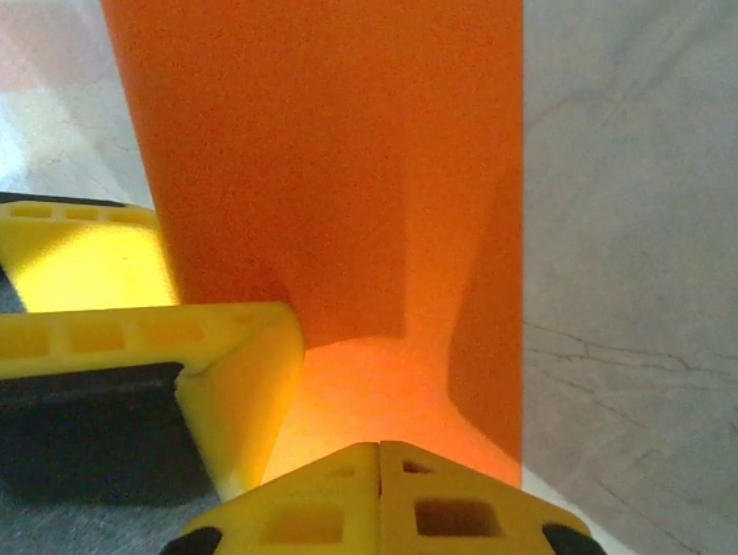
Q: Range to the spot at column 686, row 504?
A: 72 mm
Q: Range to the spot at column 39, row 538?
A: 75 mm
Q: Range to the spot at column 522, row 467?
A: 92 mm
Q: Range to the spot at column 186, row 167?
A: 109 mm
Q: Range to the spot at column 357, row 417?
A: 115 mm
Q: Range to the spot at column 732, row 516?
A: 68 mm
Q: Let me know whether the spot at column 159, row 513 is farther from the camera than 40 mm. True or false?
A: True
Q: Distance from the spot at column 186, row 167 to the spot at column 357, row 417?
A: 66 mm
